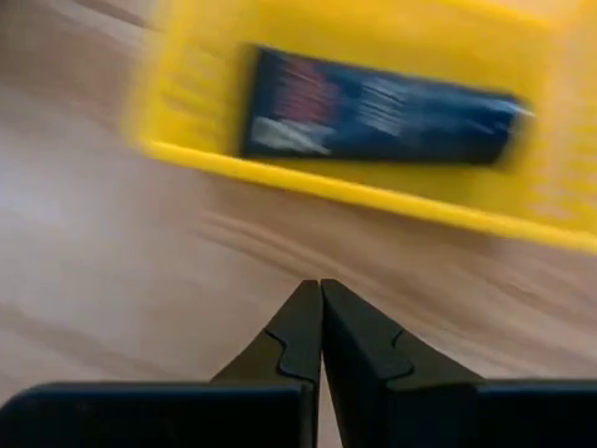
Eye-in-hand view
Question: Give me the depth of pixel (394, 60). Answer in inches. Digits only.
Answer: 6.8

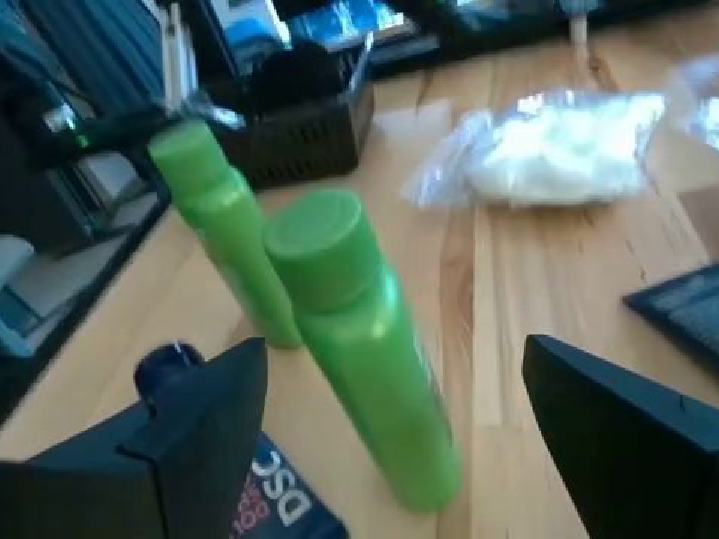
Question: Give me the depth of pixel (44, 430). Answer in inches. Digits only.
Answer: 8.8

